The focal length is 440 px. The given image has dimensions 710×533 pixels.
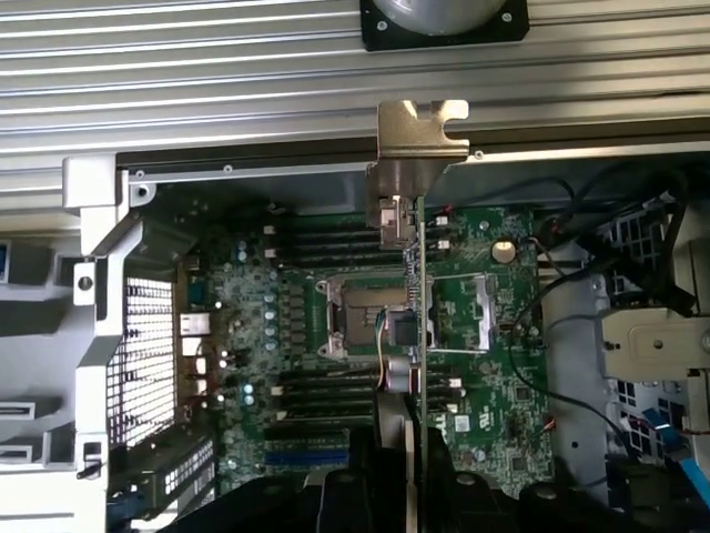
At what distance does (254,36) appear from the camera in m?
0.431

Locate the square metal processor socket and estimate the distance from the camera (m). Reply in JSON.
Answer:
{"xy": [365, 315], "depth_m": 0.379}

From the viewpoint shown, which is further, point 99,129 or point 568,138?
point 99,129

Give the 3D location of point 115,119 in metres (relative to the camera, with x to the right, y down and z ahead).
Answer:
(-0.234, -0.150, 0.426)

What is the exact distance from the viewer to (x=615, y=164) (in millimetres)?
256

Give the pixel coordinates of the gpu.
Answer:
[411, 211]

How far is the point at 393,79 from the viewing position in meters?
0.420

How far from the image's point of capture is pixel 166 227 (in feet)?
0.944

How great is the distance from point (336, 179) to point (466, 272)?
15.8 cm

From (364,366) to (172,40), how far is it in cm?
37.1

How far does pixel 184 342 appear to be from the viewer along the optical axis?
355 mm

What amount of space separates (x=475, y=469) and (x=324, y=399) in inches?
5.52

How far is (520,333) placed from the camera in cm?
37.3

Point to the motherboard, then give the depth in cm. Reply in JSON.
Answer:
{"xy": [488, 344], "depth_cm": 32.6}

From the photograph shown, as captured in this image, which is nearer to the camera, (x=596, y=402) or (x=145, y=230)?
(x=145, y=230)

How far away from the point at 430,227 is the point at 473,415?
165mm

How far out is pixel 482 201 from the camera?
366 millimetres

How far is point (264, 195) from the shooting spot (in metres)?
0.330

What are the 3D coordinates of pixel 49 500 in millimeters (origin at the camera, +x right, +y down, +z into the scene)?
(-281, 210, 398)

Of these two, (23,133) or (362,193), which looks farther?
(23,133)
